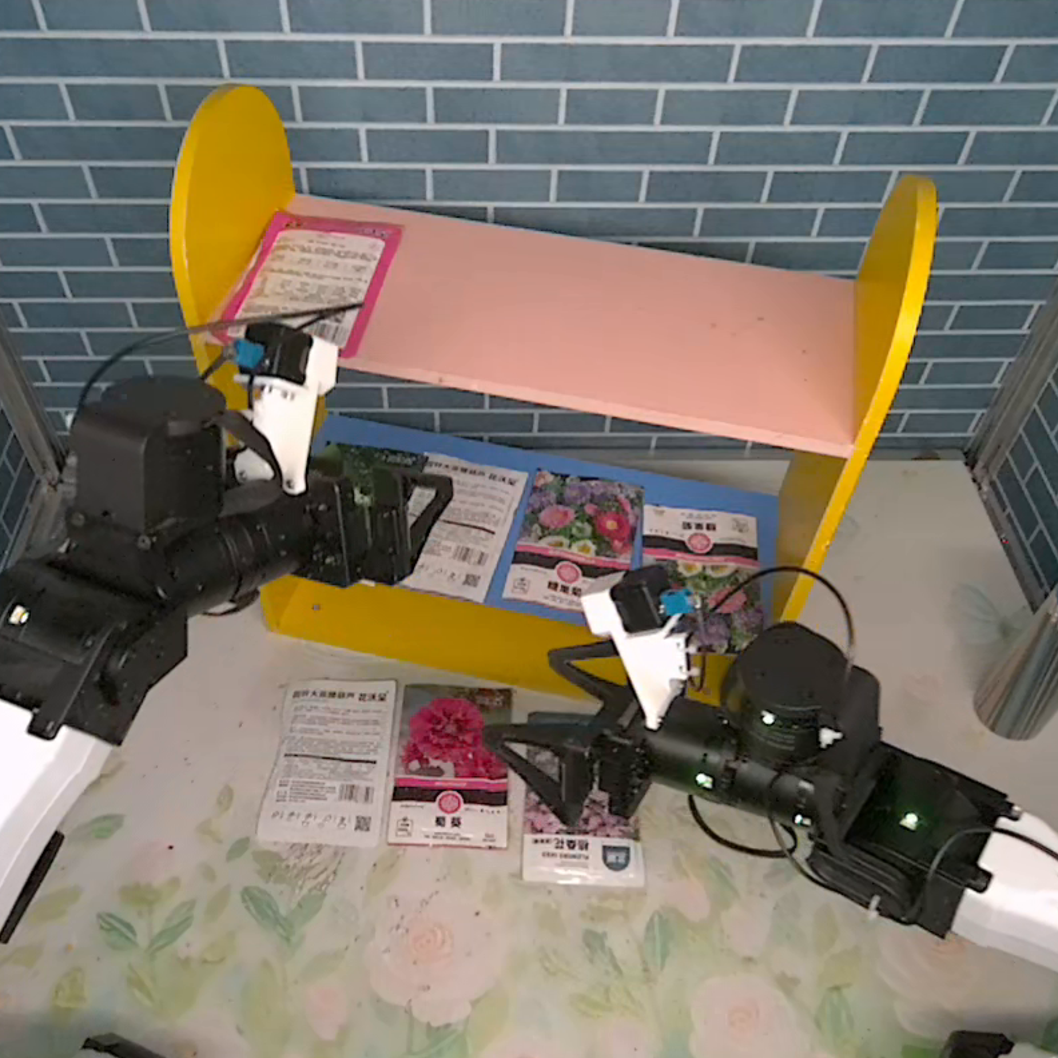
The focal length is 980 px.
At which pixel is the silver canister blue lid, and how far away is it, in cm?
(1038, 683), 92.1 cm
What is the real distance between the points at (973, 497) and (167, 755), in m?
0.98
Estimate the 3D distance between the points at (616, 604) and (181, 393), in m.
0.27
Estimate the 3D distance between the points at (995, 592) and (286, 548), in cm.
91.5
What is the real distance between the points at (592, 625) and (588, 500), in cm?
41.4
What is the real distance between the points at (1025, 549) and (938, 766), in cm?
77.8
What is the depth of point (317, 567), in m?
0.57
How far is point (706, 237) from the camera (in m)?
1.03
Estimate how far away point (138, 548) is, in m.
0.46
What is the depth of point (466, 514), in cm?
97.9
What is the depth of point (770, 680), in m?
0.52
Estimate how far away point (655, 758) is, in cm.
60.1
